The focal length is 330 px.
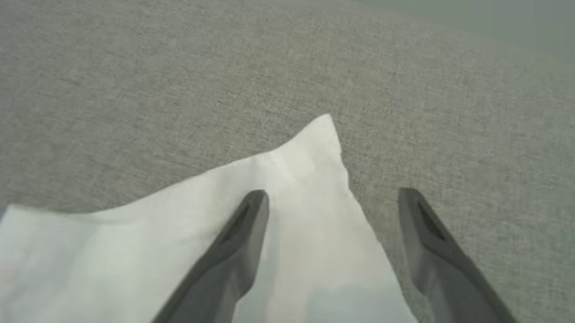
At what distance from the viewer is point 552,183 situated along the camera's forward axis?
5.04 inches

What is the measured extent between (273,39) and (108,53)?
0.077 m

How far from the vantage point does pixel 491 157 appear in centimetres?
13.3

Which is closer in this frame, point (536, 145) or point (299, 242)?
point (299, 242)

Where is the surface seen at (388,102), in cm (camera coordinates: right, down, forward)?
(4.6, -2.7, 14.7)

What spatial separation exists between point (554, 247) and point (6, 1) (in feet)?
0.928

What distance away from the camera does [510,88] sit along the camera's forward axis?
153mm

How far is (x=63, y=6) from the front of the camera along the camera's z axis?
6.92 inches

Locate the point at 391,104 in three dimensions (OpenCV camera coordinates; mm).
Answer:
(48, -26, 146)

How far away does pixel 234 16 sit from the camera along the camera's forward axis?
6.79 inches

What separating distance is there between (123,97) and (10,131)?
0.046 m

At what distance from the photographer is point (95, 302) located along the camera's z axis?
0.369 feet

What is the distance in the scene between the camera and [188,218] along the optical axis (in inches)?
4.81

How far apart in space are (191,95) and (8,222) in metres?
0.081

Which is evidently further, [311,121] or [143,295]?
[311,121]

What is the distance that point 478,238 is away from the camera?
0.388 ft

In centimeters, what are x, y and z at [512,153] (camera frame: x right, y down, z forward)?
(9.9, -0.4, 13.4)

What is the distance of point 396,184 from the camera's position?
0.128m

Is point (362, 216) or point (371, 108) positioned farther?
point (371, 108)

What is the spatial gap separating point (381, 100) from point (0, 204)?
157 millimetres

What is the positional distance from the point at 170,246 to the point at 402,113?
10.9cm
